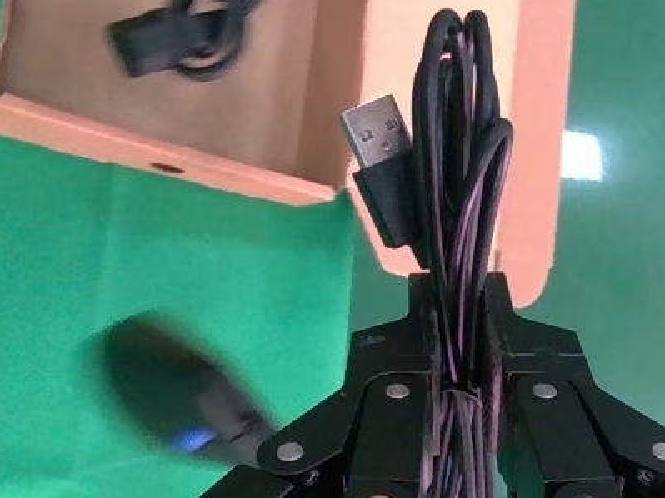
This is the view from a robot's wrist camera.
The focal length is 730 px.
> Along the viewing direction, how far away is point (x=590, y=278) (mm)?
roughly 568 millimetres
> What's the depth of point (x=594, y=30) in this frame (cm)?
roughly 59.7 centimetres
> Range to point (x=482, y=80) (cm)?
roughly 14.3 centimetres
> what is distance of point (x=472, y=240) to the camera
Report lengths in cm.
roughly 14.1 centimetres
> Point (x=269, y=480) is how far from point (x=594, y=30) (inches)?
roughly 23.2 inches
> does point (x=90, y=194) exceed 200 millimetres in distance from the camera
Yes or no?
yes
